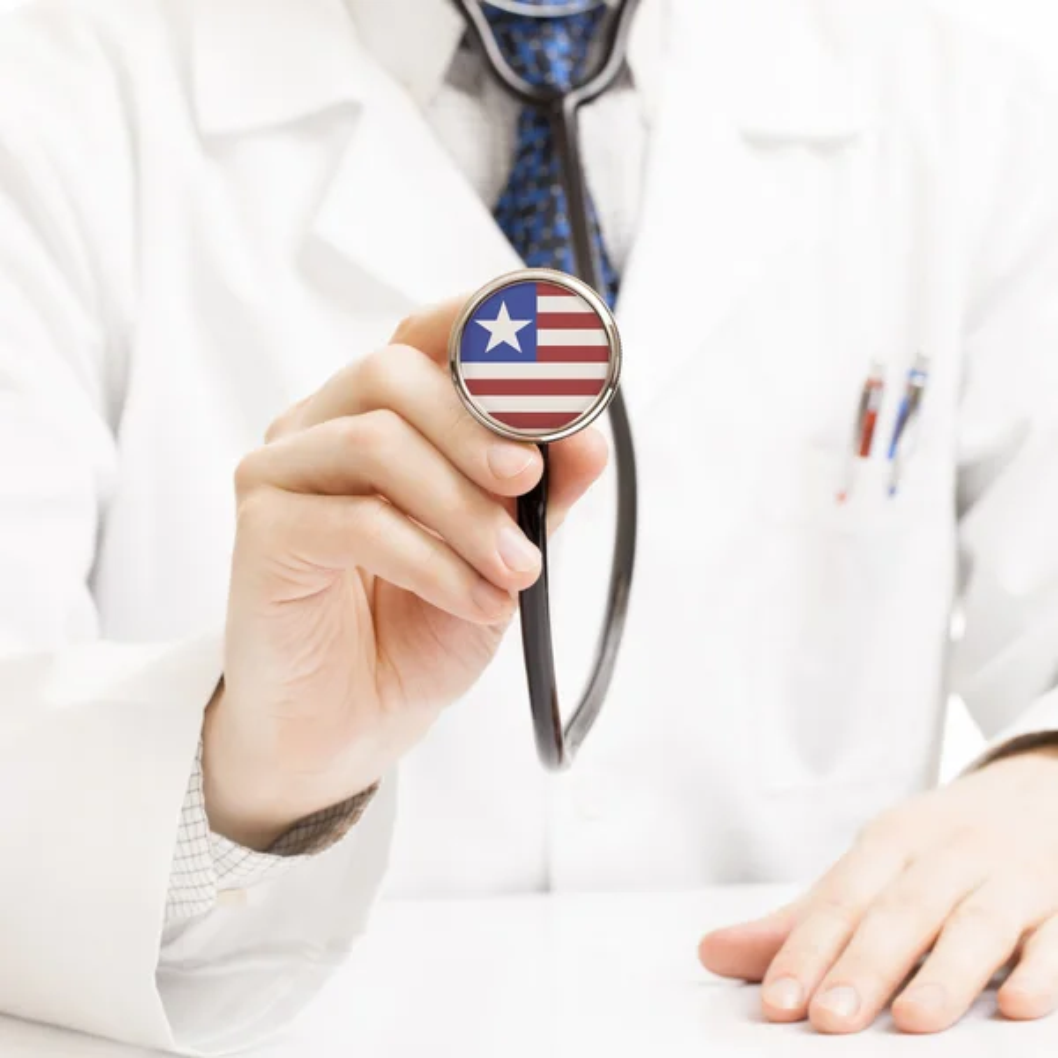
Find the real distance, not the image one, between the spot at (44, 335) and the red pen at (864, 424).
roughly 35.3cm
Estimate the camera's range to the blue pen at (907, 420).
roughly 87.1cm
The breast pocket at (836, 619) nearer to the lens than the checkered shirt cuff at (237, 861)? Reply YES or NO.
NO
